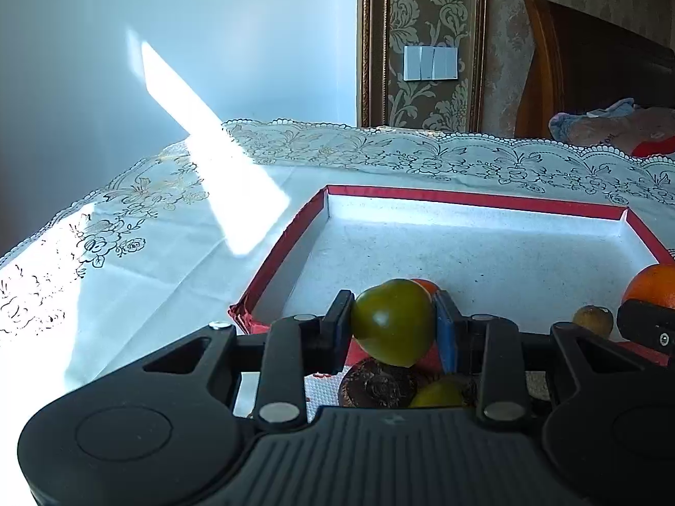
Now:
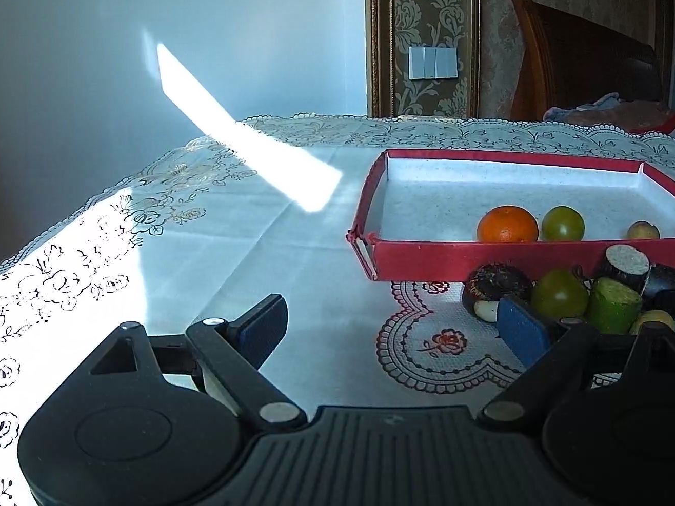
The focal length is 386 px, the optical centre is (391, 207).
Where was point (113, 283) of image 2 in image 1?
[51, 318]
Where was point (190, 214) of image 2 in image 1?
[131, 245]
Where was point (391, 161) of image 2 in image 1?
[331, 198]
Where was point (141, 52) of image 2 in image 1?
[126, 52]
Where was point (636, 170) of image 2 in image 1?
[617, 217]
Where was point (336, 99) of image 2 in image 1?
[327, 98]
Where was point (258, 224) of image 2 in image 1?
[185, 266]
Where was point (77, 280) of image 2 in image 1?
[26, 310]
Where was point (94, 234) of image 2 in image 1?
[50, 258]
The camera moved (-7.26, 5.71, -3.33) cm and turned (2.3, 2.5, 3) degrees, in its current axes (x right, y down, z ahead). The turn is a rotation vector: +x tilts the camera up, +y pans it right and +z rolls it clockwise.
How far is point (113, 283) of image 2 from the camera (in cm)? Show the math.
Match in image 1: (51, 318)
Lens distortion: too large to triangulate
Depth by eye: about 22.5 cm
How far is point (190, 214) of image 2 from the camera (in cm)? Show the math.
Match in image 1: (131, 245)
Lens distortion: too large to triangulate
Depth by eye: about 33.4 cm
